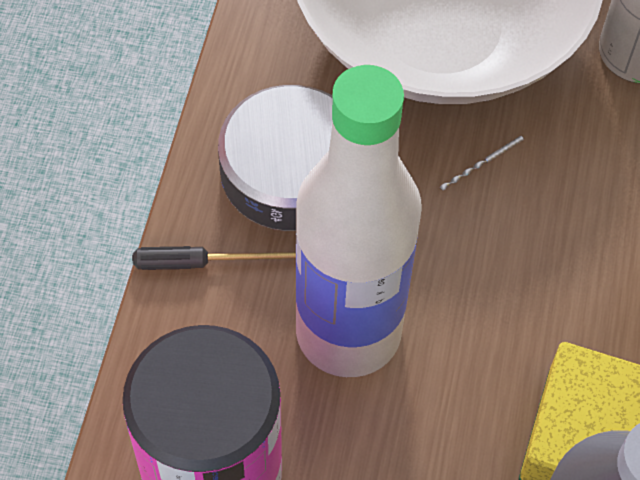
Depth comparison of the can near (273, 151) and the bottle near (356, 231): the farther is the can.
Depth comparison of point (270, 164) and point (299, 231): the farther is point (270, 164).
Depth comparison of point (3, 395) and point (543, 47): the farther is point (3, 395).
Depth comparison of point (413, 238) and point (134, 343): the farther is point (134, 343).
